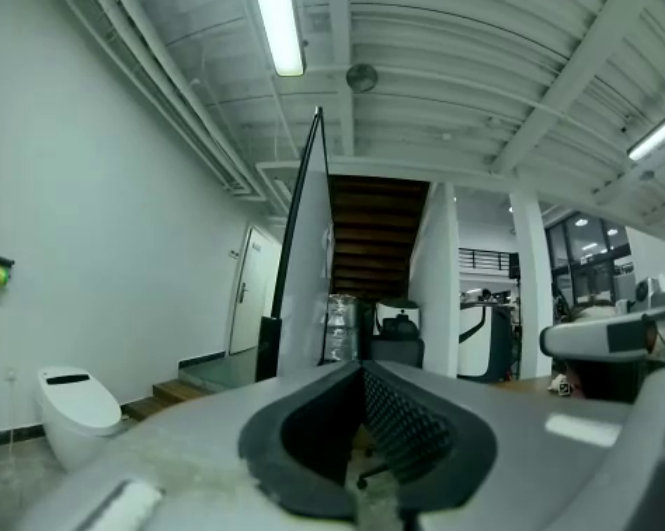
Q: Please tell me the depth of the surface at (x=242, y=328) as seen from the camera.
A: Around 3.24 m
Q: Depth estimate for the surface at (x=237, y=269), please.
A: Around 3.09 m
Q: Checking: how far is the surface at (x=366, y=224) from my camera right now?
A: Around 2.82 m
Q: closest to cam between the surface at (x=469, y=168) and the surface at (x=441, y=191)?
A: The surface at (x=469, y=168)
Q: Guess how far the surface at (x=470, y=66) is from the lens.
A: Around 0.96 m
